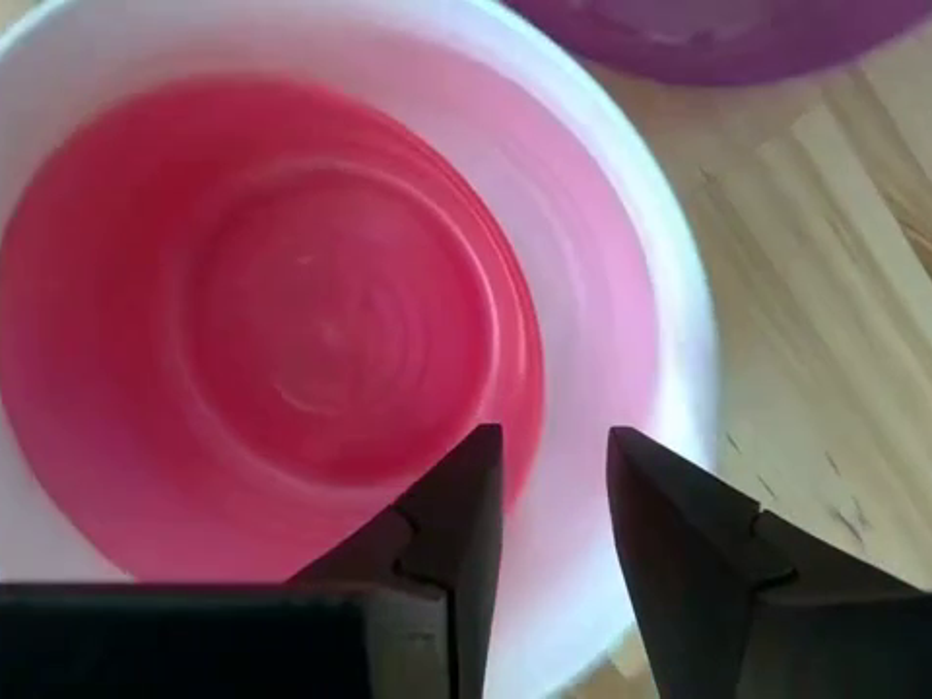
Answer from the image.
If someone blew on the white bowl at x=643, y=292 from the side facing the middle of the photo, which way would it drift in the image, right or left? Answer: right
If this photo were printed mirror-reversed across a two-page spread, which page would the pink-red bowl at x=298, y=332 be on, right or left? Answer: right
